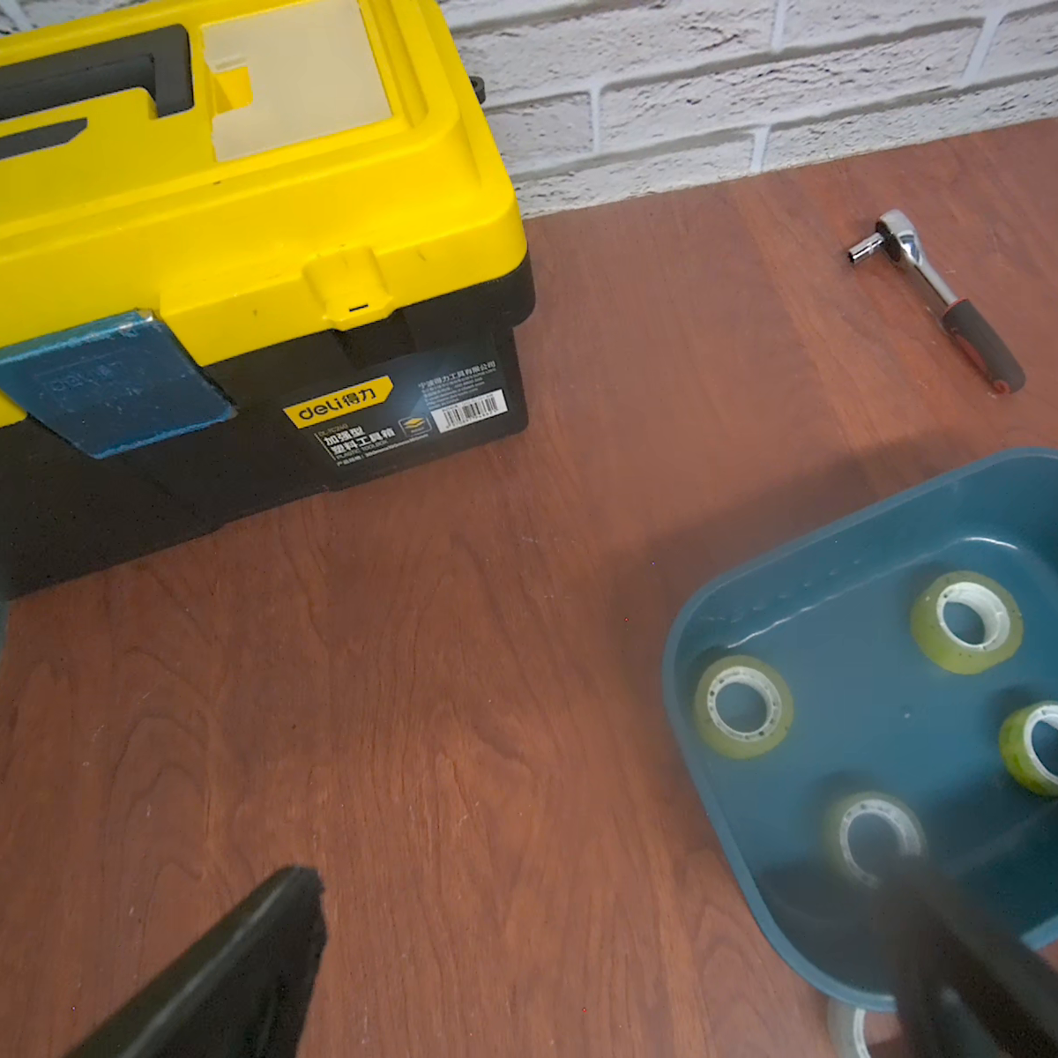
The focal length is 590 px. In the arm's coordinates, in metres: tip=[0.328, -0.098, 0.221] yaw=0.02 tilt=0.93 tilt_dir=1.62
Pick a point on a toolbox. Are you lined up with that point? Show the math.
Toolbox: pixel (151, 262)
Going straight down, the gripper lands at: (627, 867)
Gap right in the picture: about -0.170 m
Gap up in the picture: about 0.190 m
Picture right, in the arm's axes = (cos(yaw), sin(yaw)) = (cos(0.02), sin(0.02)) = (1.000, 0.020)
Picture up, in the arm's axes = (-sin(yaw), cos(yaw)) = (-0.020, 1.000)
Move = gap right * picture right + gap up * picture up = -0.170 * (1.000, 0.020) + 0.190 * (-0.020, 1.000) = (-0.174, 0.187) m
Goal = tip + move = (0.328, -0.098) + (-0.174, 0.187) = (0.154, 0.089) m
Length of the move = sqrt((-0.174)^2 + 0.187^2) = 0.255 m
Lined up (within 0.02 m)? 0.255 >= 0.02, so no
